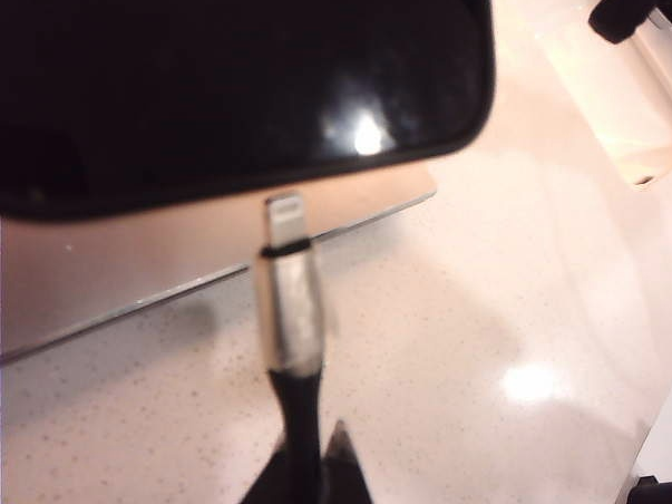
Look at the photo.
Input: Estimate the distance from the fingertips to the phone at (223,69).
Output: 6.8 cm
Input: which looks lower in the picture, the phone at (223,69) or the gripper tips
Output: the gripper tips
